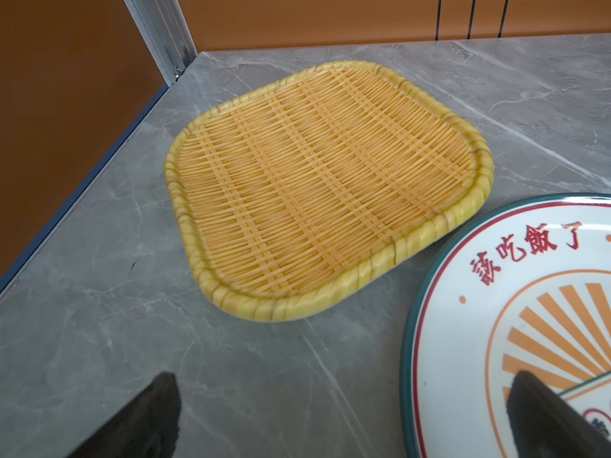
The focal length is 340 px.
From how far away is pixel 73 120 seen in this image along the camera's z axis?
1.082ft

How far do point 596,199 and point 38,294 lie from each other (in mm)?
339

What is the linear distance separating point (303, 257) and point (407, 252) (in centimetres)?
5.8

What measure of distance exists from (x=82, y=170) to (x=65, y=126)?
38mm

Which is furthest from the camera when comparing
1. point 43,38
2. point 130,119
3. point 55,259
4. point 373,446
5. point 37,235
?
point 130,119

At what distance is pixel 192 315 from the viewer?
207 mm

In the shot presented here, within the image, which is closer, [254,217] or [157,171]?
[254,217]

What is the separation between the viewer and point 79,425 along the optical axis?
0.18 metres

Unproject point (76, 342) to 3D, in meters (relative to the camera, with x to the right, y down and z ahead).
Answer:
(-0.126, 0.058, 0.214)

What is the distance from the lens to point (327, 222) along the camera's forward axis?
20.9 centimetres

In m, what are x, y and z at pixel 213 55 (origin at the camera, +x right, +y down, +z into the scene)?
(-0.111, -0.201, 0.419)

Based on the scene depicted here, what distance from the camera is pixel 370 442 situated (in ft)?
0.50

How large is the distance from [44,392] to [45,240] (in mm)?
116

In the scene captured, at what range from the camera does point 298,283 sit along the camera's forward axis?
18.5cm

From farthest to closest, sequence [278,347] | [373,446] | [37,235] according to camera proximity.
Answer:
[37,235], [278,347], [373,446]

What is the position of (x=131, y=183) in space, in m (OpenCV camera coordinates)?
(-0.139, -0.036, 0.294)

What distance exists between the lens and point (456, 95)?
0.929ft

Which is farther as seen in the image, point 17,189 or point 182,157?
point 17,189

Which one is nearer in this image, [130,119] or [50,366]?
[50,366]

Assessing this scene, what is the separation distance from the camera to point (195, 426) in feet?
0.57

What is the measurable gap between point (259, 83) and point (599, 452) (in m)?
0.36

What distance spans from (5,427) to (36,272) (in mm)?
94

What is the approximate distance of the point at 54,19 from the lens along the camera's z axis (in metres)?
0.31
